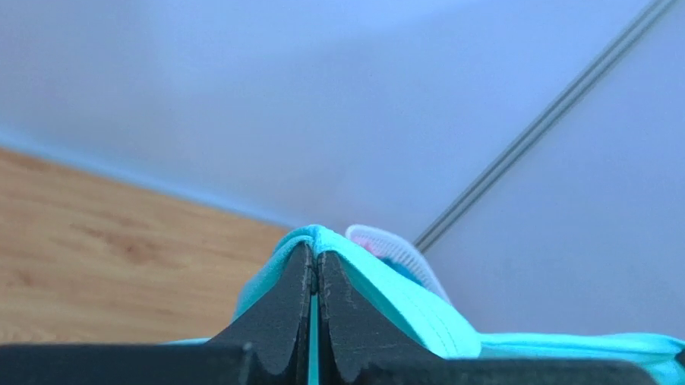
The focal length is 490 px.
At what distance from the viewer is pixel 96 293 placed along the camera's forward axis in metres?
0.64

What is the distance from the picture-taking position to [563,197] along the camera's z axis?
103.5cm

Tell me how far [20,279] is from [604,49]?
1107mm

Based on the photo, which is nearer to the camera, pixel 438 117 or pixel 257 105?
pixel 257 105

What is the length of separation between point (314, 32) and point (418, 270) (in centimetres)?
58.9

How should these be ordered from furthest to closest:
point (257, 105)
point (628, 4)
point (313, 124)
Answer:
point (628, 4) → point (313, 124) → point (257, 105)

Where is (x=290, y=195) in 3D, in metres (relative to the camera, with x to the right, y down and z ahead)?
(-0.108, 0.006, 1.008)

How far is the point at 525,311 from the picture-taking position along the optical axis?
1035 millimetres

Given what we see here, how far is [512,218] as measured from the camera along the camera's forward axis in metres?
1.10

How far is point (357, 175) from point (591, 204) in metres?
0.47

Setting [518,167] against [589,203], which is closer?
[589,203]

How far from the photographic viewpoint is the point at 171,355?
0.03 meters

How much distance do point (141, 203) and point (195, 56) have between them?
0.876 feet

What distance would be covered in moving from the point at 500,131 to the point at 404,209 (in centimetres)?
27.3

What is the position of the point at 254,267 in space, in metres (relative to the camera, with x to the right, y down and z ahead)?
(-0.161, 0.136, 0.884)

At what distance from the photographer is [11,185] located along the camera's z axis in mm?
678

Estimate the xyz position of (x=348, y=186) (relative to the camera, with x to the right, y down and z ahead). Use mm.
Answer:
(10, -13, 1046)

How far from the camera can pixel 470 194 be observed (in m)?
1.18

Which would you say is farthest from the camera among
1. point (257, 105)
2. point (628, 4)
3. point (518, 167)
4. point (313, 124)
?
point (518, 167)

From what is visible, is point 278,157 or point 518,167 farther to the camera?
point 518,167

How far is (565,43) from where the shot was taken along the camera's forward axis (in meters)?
0.98

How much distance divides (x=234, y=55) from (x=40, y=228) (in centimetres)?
38.0

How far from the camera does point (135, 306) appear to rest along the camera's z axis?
66.7cm
